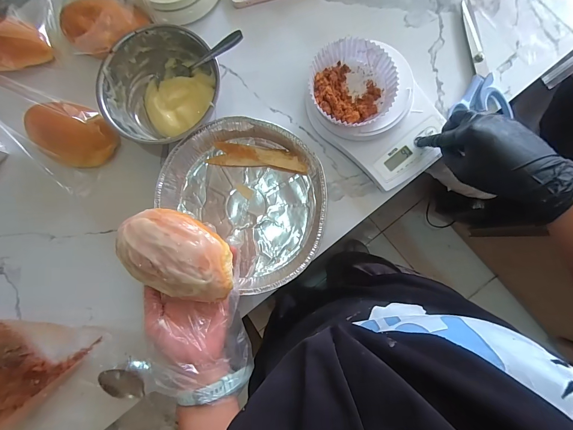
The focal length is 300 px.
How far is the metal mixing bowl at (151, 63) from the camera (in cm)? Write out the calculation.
Endpoints: (95, 86), (219, 86)
True span ≈ 17.1 cm
Span in the image = 219 - 95 = 124 px
Distance from the camera = focal length × true span / span in the image = 300 × 17.1 / 124 = 41.4 cm
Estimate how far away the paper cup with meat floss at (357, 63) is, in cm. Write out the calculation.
Endpoints: (309, 77), (398, 77)
True span ≈ 10.9 cm
Span in the image = 398 - 309 = 89 px
Distance from the camera = focal length × true span / span in the image = 300 × 10.9 / 89 = 36.7 cm
